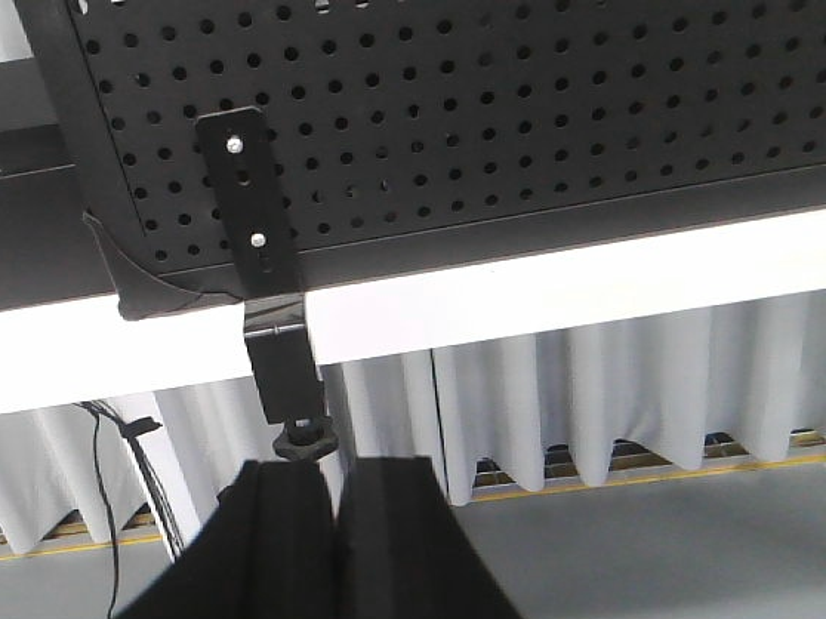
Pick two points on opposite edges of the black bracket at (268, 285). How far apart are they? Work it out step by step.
Physical span ~ 2.8 cm
Edges: (245, 291), (300, 278)
Span in pixels = sqrt((300 - 245)**2 + (291 - 278)**2) = 57 px
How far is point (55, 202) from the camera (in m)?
0.372
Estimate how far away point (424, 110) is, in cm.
31.8
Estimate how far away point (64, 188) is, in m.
0.368
